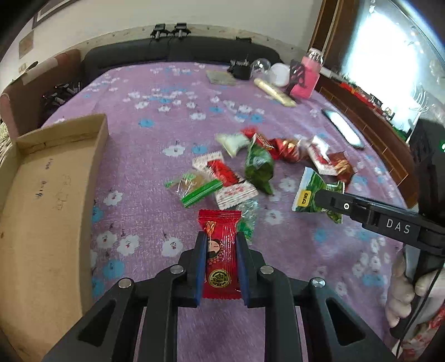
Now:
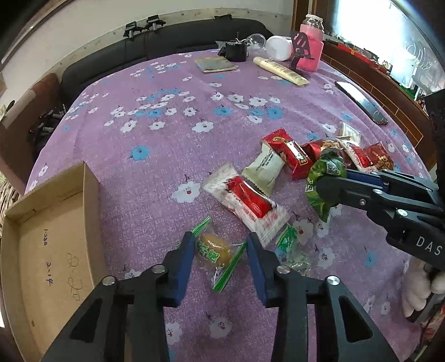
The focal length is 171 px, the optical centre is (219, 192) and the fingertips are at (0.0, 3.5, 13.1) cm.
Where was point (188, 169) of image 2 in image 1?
[180, 138]
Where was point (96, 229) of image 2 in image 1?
[97, 163]
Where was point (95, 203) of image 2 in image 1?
[102, 147]
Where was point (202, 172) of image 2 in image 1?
[189, 142]
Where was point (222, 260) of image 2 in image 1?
[196, 180]
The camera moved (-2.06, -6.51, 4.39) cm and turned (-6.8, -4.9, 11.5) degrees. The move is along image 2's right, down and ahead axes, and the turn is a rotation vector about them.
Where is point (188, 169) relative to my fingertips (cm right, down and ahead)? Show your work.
Match in image 1: (180, 138)
Lens distortion: small
Without the rotation = (180, 138) rotated by (6.8, 4.9, -11.5) degrees = (182, 124)
Shift in y = 124 - 169 = -45 px
Pixels from centre = 124 - 192 = -68 px
Depth = (focal length · move down - pixels from centre · move ahead) / shift = (171 · (-6.51) - (-68) · 4.39) / (-45) = (-1113.21 - (-298.52)) / (-45) = -814.69 / (-45) = 18.1 cm
Right of the camera = (x - centre x) · depth / focal length = (188 - 219) · 18.1 / 171 = -3.3 cm
Down from the camera = (y - centre y) · depth / focal length = (169 - 192) · 18.1 / 171 = -2.4 cm
From the fingertips = (right, down, depth) - fingertips = (-3.3, -2.4, 18.1) - (0.0, 3.5, 13.1) = (-3.3, -5.9, 5.0) cm
Between the fingers? no
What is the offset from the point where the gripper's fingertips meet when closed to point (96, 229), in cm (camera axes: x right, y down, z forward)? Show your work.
Match in image 1: (97, 163)
Lens distortion: too large to triangulate
Depth by eye ≈ 12.3 cm
Right of the camera ≈ -11.2 cm
Down from the camera ≈ 3.4 cm
From the fingertips = (right, down, depth) - fingertips = (-11.2, 3.4, 12.3) - (0.0, 3.5, 13.1) = (-11.2, -0.1, -0.8) cm
Between the fingers? no
